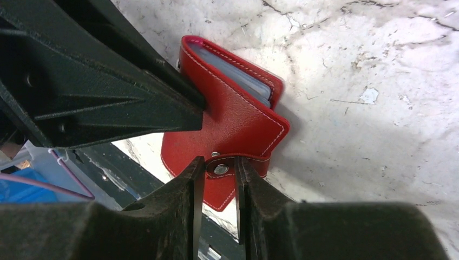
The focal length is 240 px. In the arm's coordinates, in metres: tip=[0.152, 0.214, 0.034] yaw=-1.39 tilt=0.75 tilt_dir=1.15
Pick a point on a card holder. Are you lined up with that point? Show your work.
Card holder: pixel (244, 130)
Going straight down, the gripper lands at: (220, 160)
Gap right in the image ≈ 0.014 m
Gap up in the image ≈ 0.024 m
Image right, in the arm's axes = (cos(yaw), sin(yaw)) = (cos(-1.39), sin(-1.39)) = (0.180, -0.984)
Image up, in the arm's axes = (-sin(yaw), cos(yaw)) = (0.984, 0.180)
Move = gap right × image right + gap up × image up = 0.014 × (0.180, -0.984) + 0.024 × (0.984, 0.180) = (0.026, -0.009) m
Target = tip + move = (0.152, 0.214) + (0.026, -0.009) = (0.178, 0.205) m
Distance to move = √(0.026² + (-0.009)²) = 0.028 m
Lined up (within 0.02 m)? 0.028 ≥ 0.02, so no
